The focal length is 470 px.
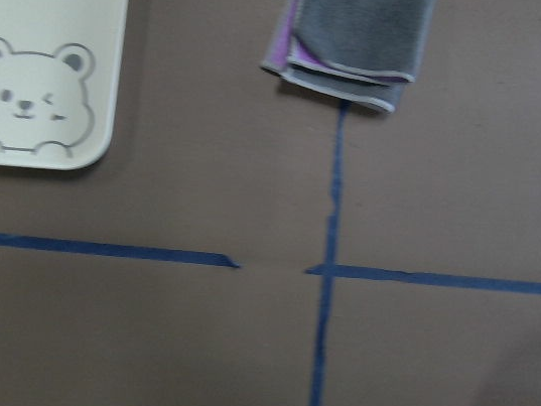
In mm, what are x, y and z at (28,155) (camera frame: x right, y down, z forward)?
(-198, -39, 375)

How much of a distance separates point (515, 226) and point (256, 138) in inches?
9.31

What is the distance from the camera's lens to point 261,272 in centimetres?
38.6

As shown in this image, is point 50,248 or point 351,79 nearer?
point 50,248

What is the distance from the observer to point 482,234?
1.335 feet

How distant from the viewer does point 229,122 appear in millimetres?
395

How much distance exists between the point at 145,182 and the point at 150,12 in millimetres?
149

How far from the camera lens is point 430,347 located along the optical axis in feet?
1.29

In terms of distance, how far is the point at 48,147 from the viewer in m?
0.38

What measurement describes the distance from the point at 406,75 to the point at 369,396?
264mm

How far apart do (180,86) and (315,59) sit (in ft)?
0.38

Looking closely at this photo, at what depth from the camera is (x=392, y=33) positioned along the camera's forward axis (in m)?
0.40

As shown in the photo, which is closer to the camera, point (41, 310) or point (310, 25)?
point (41, 310)

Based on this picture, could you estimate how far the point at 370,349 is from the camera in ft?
1.27

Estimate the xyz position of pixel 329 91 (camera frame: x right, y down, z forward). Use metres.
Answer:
(0.050, -0.095, 0.394)

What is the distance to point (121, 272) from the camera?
37.5 cm

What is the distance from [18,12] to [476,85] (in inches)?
15.88

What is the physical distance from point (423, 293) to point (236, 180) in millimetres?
184

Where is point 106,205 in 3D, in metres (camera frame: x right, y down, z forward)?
(-0.135, 0.002, 0.379)

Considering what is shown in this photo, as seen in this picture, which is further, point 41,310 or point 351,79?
point 351,79

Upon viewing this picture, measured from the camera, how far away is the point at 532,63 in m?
0.43
